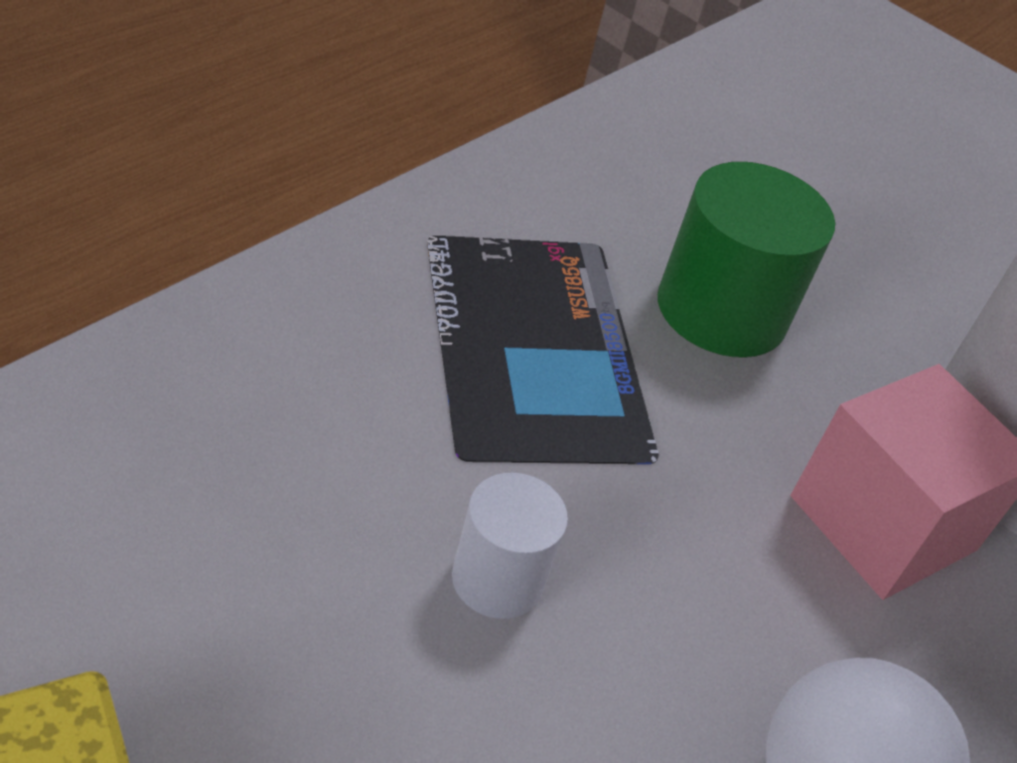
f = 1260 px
1. Which is farther out, the card seen at (536, 354) or pixel (835, 712)?
the card seen at (536, 354)
2. Which is farther out, pixel (868, 503) or pixel (1015, 22)?
pixel (1015, 22)
3. Which is farther out, pixel (489, 344) or the cylinder seen at (508, 544)?
pixel (489, 344)
4. Which is farther out, pixel (993, 400) or pixel (482, 568)?
pixel (993, 400)
5. Tell me how far into the scene the block seen at (910, 479) sits, measured from the camera. (in centimeters) A rough figure will do. Don't use digits.
twenty-nine centimetres
6. Can you tell if pixel (954, 704) is more than 60 centimetres away from the camera? (yes/no)
no
7. What's the straight distance from pixel (835, 712) over to the card seen at (536, 354), in centimeters? A rough figure will do. Don't use digits.
fourteen centimetres
